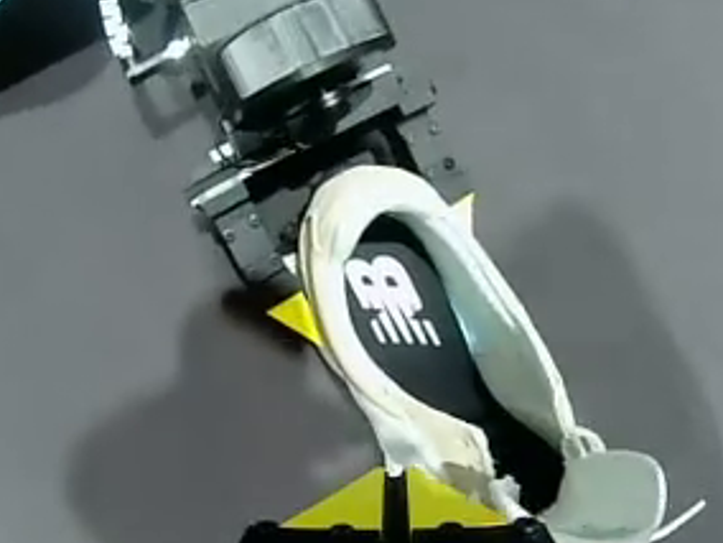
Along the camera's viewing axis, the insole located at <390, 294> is 10.8 inches out.
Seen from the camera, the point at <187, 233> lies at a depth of 12.0 inches.
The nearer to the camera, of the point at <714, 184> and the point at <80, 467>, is the point at <80, 467>.
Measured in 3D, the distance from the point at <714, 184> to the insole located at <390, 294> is 10.9 inches.
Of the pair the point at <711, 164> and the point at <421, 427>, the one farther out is the point at <711, 164>.
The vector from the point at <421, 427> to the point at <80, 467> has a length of 8.4 inches.
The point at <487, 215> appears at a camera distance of 12.8 inches.
